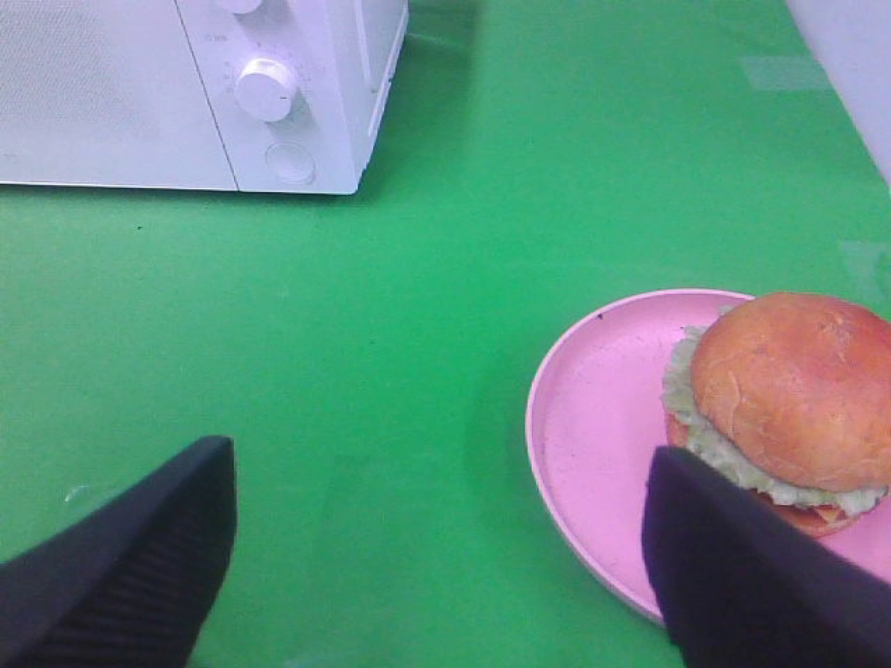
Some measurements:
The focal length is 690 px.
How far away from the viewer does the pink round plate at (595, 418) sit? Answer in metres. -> 0.399 metres
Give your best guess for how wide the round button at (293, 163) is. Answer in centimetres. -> 3.3 centimetres
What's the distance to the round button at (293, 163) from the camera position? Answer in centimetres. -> 49.8 centimetres
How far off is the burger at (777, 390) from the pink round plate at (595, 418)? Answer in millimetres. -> 133 millimetres
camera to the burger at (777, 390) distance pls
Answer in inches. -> 11.0 inches
